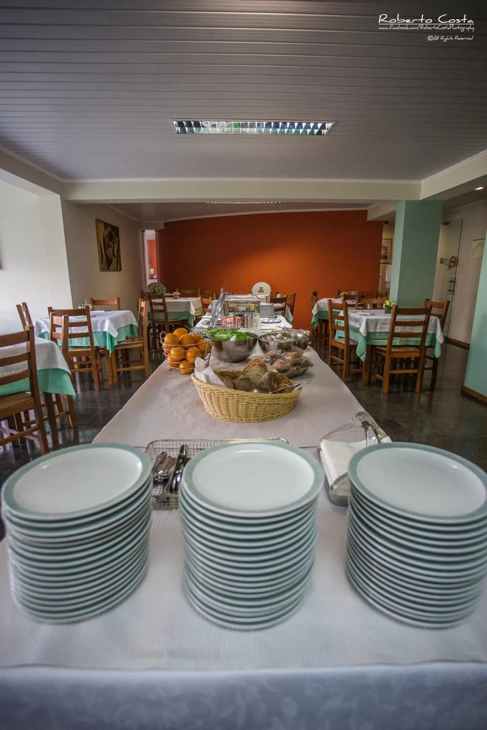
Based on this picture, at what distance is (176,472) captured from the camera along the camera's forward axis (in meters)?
0.75

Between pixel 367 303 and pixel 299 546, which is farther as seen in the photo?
pixel 367 303

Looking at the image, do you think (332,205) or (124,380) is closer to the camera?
(124,380)

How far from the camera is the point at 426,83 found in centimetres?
244

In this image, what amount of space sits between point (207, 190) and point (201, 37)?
3068 mm

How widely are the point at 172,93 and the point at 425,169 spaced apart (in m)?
3.44

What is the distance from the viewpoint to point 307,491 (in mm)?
480

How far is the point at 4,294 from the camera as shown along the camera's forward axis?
5285 mm

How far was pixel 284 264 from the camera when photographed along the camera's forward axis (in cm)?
823

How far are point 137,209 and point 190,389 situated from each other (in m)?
7.13

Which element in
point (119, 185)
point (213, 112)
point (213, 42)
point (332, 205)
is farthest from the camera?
point (332, 205)

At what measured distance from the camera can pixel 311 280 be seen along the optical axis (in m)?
8.24

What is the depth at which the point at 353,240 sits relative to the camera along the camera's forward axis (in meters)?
8.00

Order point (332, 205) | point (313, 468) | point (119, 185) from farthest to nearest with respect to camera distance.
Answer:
1. point (332, 205)
2. point (119, 185)
3. point (313, 468)

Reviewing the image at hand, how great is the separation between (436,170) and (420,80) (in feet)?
8.15

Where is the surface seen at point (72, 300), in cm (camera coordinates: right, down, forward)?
(-256, -97, 522)

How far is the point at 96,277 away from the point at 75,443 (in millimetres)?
4386

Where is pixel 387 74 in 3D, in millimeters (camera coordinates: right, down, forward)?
(964, -1941, 2336)

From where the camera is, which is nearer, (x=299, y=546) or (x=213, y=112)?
(x=299, y=546)

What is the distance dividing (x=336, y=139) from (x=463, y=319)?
4716 mm

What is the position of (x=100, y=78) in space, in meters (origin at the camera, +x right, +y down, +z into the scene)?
(-0.98, -1.95, 2.39)

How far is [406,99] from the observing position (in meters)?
2.67

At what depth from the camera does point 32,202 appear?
505cm
